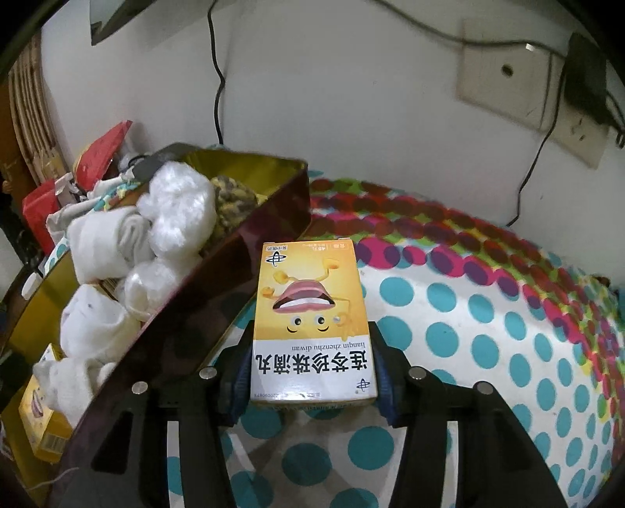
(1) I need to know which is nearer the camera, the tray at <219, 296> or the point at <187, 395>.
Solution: The point at <187, 395>
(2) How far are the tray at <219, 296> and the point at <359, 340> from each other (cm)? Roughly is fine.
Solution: 8 centimeters
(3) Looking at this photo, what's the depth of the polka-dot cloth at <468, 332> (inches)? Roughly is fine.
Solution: 5 inches
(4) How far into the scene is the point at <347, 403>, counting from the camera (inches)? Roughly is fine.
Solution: 3 inches
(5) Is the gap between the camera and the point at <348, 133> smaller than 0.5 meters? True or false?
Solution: True
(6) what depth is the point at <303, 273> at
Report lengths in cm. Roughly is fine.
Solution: 11 centimeters
